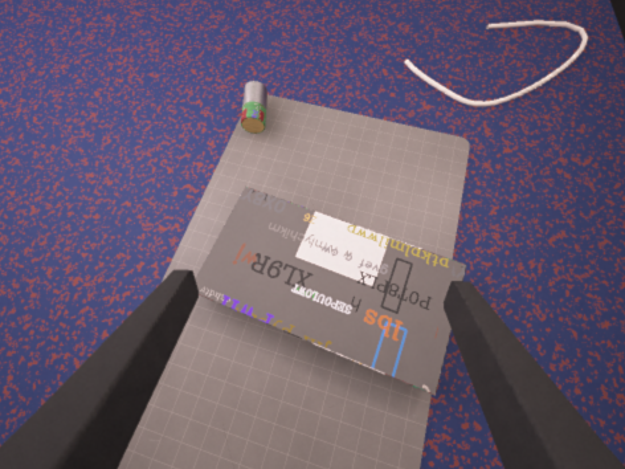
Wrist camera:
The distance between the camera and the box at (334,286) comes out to 24.3 cm.
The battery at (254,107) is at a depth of 31.7 cm.
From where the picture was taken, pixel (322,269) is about 24.8 cm away.
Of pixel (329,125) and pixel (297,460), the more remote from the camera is pixel (329,125).
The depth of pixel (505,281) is 26.7 cm.
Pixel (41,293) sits 28.7 cm from the camera.
